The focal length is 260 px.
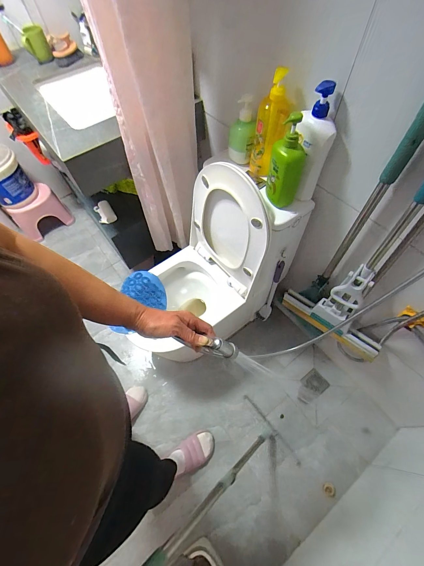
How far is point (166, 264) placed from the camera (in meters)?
1.13

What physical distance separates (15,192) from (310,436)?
2.07 metres

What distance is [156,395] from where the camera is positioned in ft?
4.09

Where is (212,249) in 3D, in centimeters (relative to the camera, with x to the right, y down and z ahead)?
(0.1, -13.8, 105.3)

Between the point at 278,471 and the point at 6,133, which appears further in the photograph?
the point at 6,133

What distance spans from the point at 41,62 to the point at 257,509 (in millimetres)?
2180

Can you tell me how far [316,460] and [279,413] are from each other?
23.7cm

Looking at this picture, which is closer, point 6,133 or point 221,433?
point 221,433

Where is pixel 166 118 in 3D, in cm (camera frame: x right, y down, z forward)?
(-13.7, -49.3, 77.1)

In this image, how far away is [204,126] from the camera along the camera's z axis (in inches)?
40.64

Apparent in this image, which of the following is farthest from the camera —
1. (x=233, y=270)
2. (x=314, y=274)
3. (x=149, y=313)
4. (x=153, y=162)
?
(x=314, y=274)

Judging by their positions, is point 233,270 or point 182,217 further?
point 182,217

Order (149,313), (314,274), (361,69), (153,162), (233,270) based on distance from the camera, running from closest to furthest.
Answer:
(149,313), (361,69), (153,162), (233,270), (314,274)

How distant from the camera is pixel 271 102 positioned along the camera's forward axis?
66.9cm

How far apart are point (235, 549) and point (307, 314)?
0.96 metres

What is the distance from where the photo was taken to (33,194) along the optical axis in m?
1.64

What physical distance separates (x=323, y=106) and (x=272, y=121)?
0.492 feet

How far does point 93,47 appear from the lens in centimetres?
117.0

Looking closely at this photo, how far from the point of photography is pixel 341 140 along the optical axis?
67.0cm

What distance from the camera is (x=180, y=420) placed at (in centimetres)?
120.3

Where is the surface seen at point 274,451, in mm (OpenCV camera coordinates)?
(272, 733, 1119)

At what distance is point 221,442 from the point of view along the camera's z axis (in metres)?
1.16

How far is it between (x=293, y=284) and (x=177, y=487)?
99.9 centimetres
